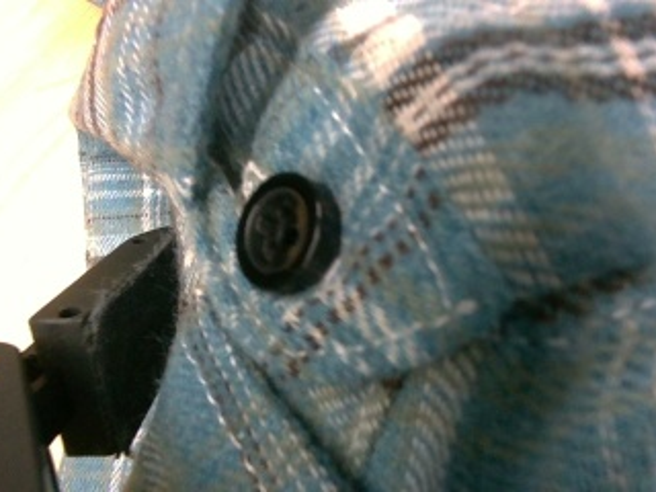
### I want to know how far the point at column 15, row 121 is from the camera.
Looks like 0.164 m.

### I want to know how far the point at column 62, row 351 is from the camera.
Looks like 0.071 m.

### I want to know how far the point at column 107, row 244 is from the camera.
Looks like 0.144 m.

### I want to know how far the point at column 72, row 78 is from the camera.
Looks like 0.165 m.

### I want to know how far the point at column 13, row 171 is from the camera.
Looks like 0.160 m.

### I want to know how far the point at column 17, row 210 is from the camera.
Looks like 0.156 m.

